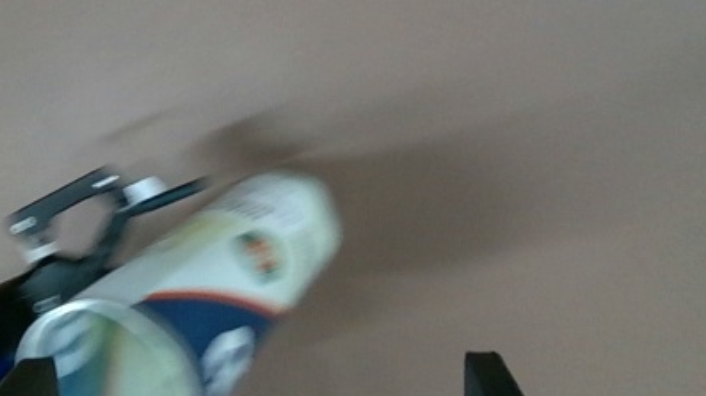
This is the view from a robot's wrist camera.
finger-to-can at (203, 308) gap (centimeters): 12.9
